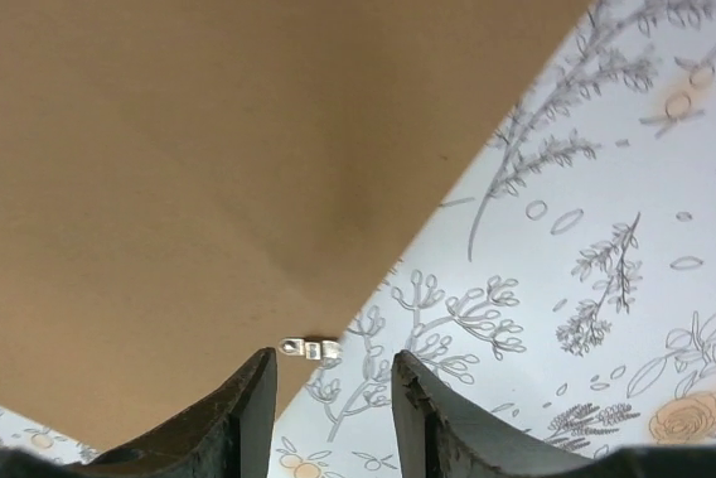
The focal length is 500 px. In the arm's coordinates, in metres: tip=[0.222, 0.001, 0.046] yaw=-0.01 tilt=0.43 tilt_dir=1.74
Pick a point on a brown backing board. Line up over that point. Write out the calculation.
Brown backing board: pixel (183, 183)
Spot straight below the gripper: (340, 309)
Error right in the picture ≈ -0.050 m
Error up in the picture ≈ 0.046 m
Picture right, in the arm's axes = (cos(yaw), sin(yaw)) = (cos(-0.01), sin(-0.01)) = (1.000, -0.010)
Picture up, in the arm's axes = (-sin(yaw), cos(yaw)) = (0.010, 1.000)
Move = error right · picture right + error up · picture up = -0.050 · (1.000, -0.010) + 0.046 · (0.010, 1.000) = (-0.050, 0.046) m
New position = tip + move = (0.222, 0.001) + (-0.050, 0.046) = (0.172, 0.047) m
Length of the move = √((-0.050)² + 0.046²) = 0.068 m
Lined up to begin with (within 0.02 m)? 0.068 ≥ 0.02, so no
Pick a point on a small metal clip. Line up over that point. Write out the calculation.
Small metal clip: pixel (311, 349)
Spot straight below the gripper: (340, 309)
Error right in the picture ≈ -0.011 m
Error up in the picture ≈ -0.017 m
Picture right, in the arm's axes = (cos(yaw), sin(yaw)) = (cos(-0.01), sin(-0.01)) = (1.000, -0.010)
Picture up, in the arm's axes = (-sin(yaw), cos(yaw)) = (0.010, 1.000)
Move = error right · picture right + error up · picture up = -0.011 · (1.000, -0.010) + (-0.017) · (0.010, 1.000) = (-0.011, -0.017) m
New position = tip + move = (0.222, 0.001) + (-0.011, -0.017) = (0.211, -0.016) m
Length of the move = √((-0.011)² + (-0.017)²) = 0.02025 m
Lined up to begin with (within 0.02 m)? 0.02025 ≥ 0.02, so no
